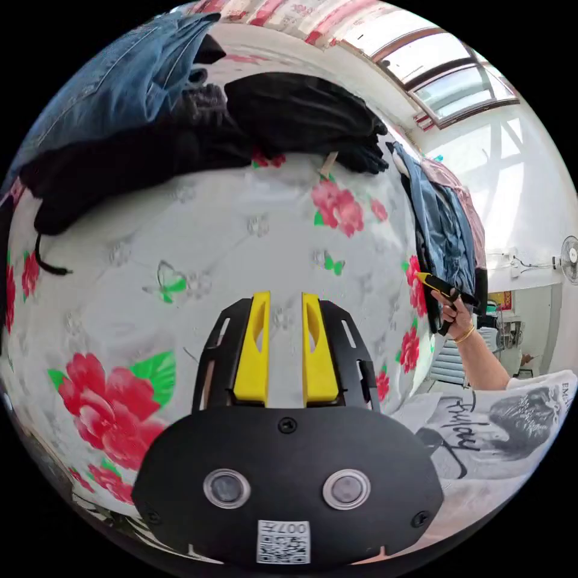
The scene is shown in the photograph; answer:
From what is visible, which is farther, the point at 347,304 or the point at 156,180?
the point at 347,304

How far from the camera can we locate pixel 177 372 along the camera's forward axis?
0.555ft

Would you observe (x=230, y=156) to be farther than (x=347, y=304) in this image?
No

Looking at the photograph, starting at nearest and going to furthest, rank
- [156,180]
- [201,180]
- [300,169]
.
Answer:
[156,180] → [201,180] → [300,169]

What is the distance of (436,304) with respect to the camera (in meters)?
0.47

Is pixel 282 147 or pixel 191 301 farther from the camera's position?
pixel 282 147

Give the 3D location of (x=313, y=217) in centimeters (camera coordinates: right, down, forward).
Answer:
(4.3, -14.2, 29.3)

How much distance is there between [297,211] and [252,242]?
10.7 cm

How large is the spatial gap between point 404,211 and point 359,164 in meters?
0.27

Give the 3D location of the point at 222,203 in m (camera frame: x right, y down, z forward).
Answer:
(-0.102, -0.135, 0.219)

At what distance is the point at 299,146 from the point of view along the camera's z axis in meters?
0.25

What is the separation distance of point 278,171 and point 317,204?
9.9cm

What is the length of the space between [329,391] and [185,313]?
7.50 inches

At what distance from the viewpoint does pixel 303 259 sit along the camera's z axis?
0.27 metres

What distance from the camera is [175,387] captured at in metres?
0.16

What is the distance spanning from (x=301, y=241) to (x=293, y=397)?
0.827 feet

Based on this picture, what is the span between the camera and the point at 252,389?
2.46 inches

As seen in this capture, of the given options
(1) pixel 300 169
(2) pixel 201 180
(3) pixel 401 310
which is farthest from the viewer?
(3) pixel 401 310

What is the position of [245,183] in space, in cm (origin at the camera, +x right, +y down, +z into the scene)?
(-7.4, -18.2, 24.0)

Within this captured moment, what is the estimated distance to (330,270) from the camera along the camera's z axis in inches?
11.59

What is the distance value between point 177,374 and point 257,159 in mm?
369

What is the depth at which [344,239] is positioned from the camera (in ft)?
1.06

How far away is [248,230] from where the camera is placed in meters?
0.23
